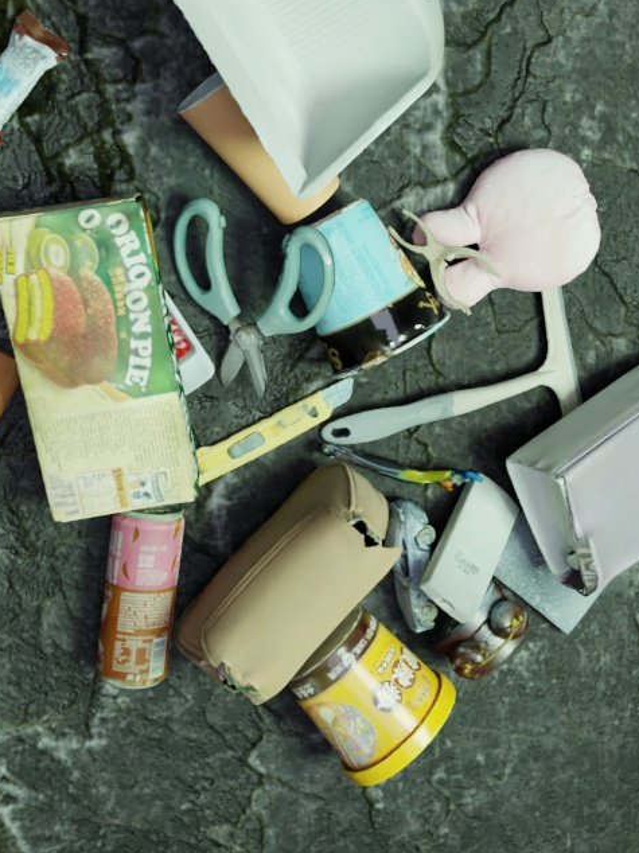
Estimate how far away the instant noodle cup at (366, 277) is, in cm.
100.8
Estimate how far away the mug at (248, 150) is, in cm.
97.7
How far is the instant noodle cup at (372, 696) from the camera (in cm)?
106.4
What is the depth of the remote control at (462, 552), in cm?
108.0
